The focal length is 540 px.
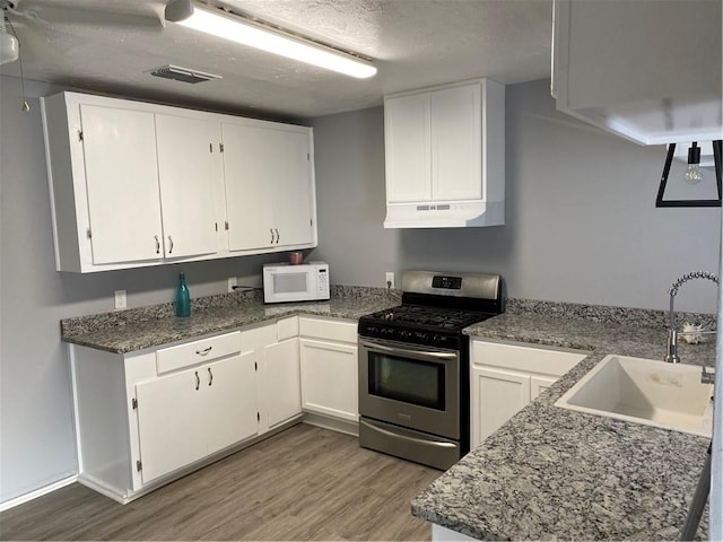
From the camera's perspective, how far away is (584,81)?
2.89 ft

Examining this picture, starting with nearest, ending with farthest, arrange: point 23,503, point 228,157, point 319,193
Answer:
point 23,503 → point 228,157 → point 319,193

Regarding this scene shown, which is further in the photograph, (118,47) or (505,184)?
(505,184)

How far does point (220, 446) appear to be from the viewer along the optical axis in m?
3.32

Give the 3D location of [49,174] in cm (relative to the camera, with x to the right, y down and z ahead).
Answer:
(-177, -55, 304)

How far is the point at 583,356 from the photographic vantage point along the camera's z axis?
2.64m

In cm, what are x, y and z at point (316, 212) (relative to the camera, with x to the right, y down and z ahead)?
(-37, -48, 441)

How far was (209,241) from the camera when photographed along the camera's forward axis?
356cm

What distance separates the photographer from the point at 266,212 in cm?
396

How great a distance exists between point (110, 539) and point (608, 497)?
2404 mm

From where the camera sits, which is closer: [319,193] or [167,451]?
[167,451]

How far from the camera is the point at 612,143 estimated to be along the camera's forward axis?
3016mm

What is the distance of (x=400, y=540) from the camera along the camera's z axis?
2549 mm

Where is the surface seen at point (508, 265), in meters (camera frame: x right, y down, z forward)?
(0.95, -0.03, 3.46)

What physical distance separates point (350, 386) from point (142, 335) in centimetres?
136

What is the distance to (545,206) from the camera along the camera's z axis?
3.30 meters

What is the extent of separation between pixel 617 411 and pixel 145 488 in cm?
248

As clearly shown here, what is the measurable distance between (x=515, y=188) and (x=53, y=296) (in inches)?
112

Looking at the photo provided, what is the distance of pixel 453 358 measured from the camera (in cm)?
305

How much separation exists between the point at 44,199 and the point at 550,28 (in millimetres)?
2777

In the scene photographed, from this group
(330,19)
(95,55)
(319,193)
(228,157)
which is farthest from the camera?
(319,193)

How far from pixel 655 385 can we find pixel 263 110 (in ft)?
10.2

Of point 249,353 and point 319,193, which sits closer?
point 249,353
